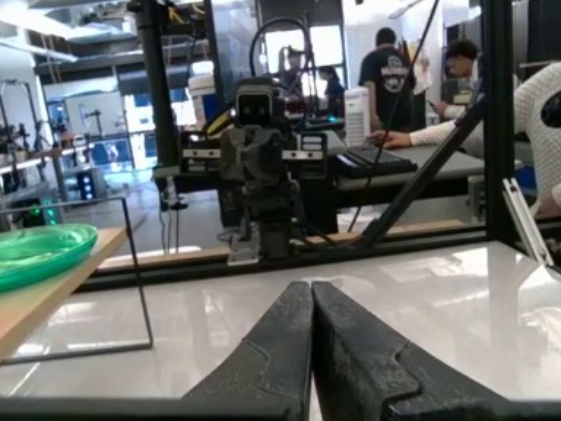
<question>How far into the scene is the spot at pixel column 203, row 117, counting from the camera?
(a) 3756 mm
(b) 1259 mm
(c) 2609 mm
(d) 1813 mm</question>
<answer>b</answer>
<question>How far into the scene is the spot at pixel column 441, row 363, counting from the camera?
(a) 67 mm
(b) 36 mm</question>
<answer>a</answer>
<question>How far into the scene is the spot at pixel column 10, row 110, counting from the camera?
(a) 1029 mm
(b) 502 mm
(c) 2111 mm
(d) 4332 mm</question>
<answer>d</answer>
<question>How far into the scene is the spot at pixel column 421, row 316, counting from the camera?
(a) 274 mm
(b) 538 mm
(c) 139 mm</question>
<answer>b</answer>
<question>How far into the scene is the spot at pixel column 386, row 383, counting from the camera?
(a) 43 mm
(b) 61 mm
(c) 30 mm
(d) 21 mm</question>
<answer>b</answer>
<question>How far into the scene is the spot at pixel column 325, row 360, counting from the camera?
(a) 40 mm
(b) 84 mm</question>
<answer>b</answer>
